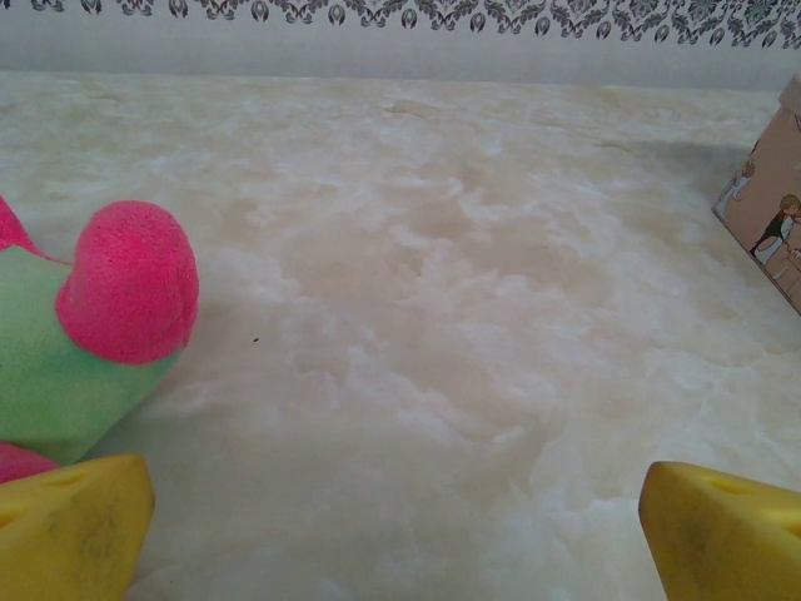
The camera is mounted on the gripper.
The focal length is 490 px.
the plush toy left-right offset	Left 8.1 centimetres
